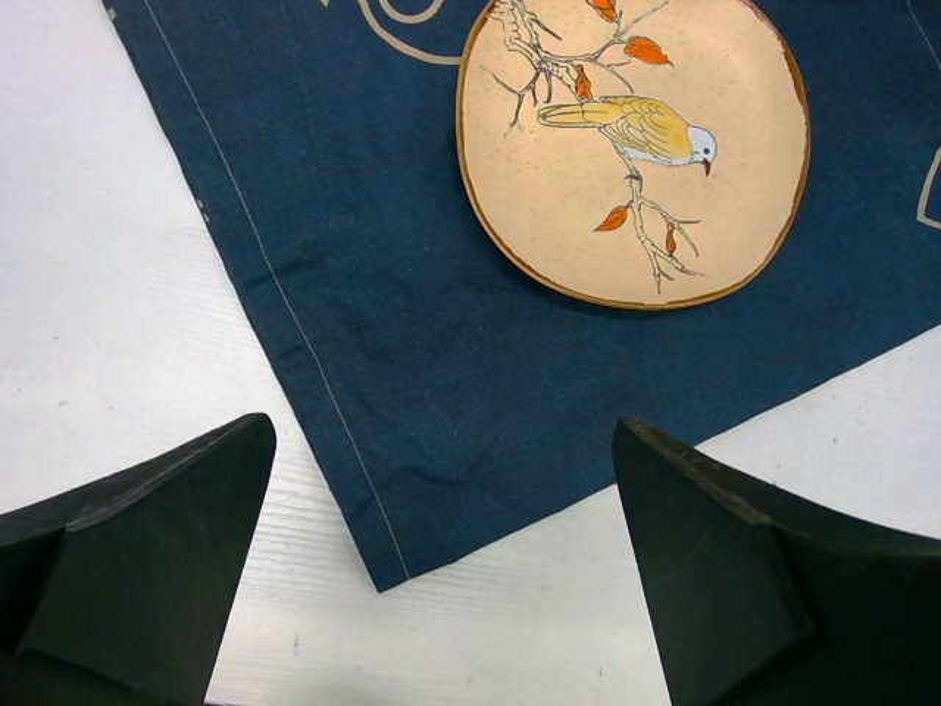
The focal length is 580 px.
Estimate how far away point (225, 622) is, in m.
0.122
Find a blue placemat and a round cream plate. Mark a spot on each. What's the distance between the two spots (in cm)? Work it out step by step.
Blue placemat: at (459, 393), depth ~ 30.7 cm
Round cream plate: at (635, 131), depth ~ 31.9 cm
Difference in the image plane ~ 17.5 cm
Depth difference = 31.9 - 30.7 = 1.2 cm
Distance = sqrt(difference in the image plane**2 + depth difference**2) = sqrt(17.5**2 + 1.2**2) = 17.5 cm
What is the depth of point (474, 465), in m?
0.307
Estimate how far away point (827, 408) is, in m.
0.336
